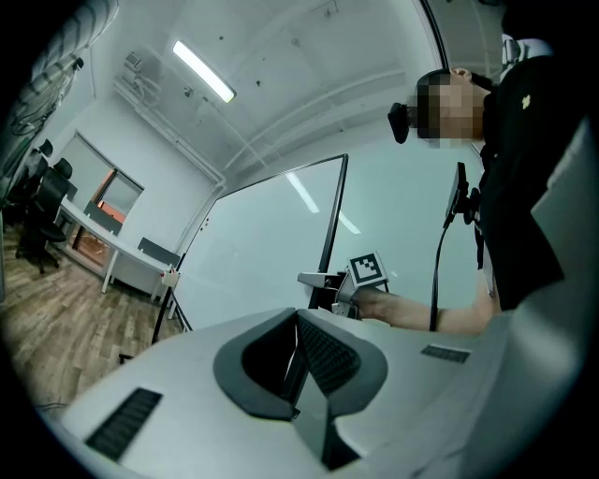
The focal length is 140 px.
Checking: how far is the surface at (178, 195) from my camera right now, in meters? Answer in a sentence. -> The estimated depth of the surface at (178, 195) from the camera is 2.2 m.
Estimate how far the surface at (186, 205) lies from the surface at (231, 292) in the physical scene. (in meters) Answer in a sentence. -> A string stretched from the surface at (231, 292) to the surface at (186, 205) would measure 2.8 m.
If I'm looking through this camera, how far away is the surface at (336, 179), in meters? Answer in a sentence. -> In this image, the depth of the surface at (336, 179) is roughly 0.5 m.
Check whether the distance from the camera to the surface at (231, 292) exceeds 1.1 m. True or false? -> False.
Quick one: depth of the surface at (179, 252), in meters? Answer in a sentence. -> The distance between the lens and the surface at (179, 252) is 2.1 m.
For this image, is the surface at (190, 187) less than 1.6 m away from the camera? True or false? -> False.
